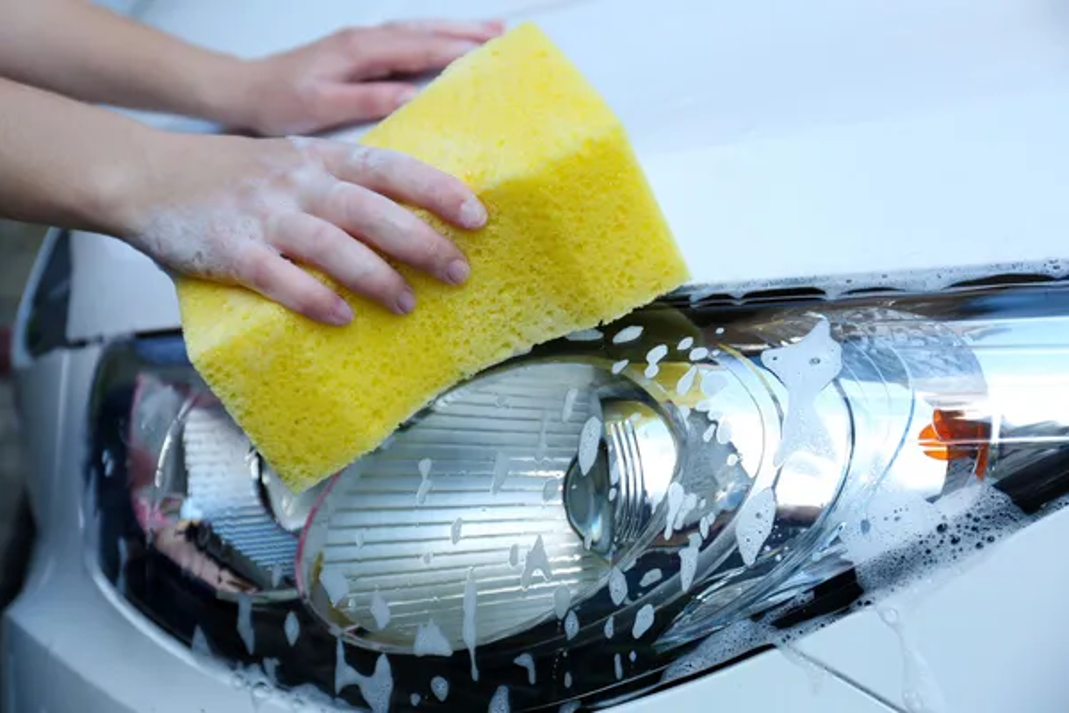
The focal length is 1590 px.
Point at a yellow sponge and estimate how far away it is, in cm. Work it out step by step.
Pixel: (514, 284)
Endpoints: (246, 430), (620, 127)
Size in pixels = √((620 − 246)² + (430 − 127)²) = 481 px
Physical size ≈ 21.5 cm
Distance = focal length × physical size / size in pixels = 1590 × 21.5 / 481 = 71.1 cm
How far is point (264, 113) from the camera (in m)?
0.892
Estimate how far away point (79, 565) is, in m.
0.860
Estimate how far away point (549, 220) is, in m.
0.699
